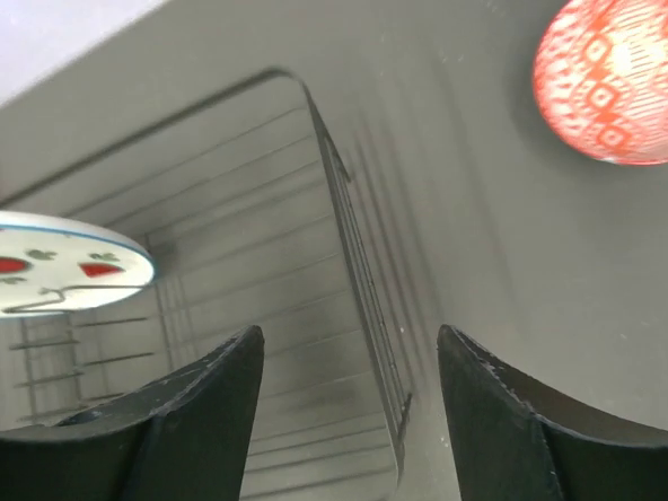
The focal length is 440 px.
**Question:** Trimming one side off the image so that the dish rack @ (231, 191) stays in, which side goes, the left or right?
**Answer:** right

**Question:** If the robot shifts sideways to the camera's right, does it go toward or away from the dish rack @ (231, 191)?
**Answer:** away from

